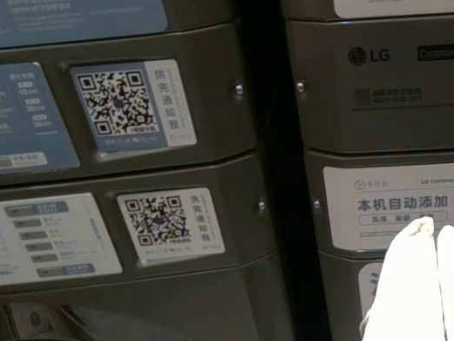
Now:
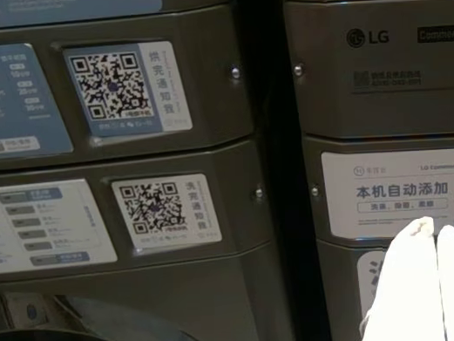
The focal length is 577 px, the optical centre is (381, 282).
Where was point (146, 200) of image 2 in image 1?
[151, 213]
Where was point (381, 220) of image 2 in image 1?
[382, 232]
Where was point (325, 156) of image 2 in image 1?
[327, 170]
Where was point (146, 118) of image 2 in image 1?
[151, 133]
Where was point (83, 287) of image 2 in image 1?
[87, 297]
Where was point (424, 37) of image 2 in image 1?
[424, 56]
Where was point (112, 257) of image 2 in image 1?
[117, 269]
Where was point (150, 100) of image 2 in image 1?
[155, 116]
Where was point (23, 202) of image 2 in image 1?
[30, 216]
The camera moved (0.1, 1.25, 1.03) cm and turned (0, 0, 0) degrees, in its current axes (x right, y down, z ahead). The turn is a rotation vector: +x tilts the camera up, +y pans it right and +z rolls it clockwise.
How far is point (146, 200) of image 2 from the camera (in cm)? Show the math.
Same point in image 1: (151, 213)
Lens distortion: small
With the camera's turn undone = (151, 213) rotated by (0, 0, 0) degrees = (151, 213)
Disparity in y = 213 − 200 = 13 px
Pixels from centre = 213 − 282 = -69 px
Depth = (focal length × move down − pixels from centre × move ahead) ÷ disparity = (577 × 1.25 − (-69) × 1.03) ÷ 13 = (721.25 − (-71.07)) ÷ 13 = 792.32 ÷ 13 = 60.9 cm
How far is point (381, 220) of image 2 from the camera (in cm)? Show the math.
Same point in image 1: (382, 232)
Lens distortion: small
With the camera's turn undone = (382, 232) rotated by (0, 0, 0) degrees = (382, 232)
Disparity in y = 232 − 220 = 12 px
Pixels from centre = 232 − 282 = -50 px
Depth = (focal length × move down − pixels from centre × move ahead) ÷ disparity = (577 × 1.25 − (-50) × 1.03) ÷ 12 = (721.25 − (-51.5)) ÷ 12 = 772.75 ÷ 12 = 64.4 cm
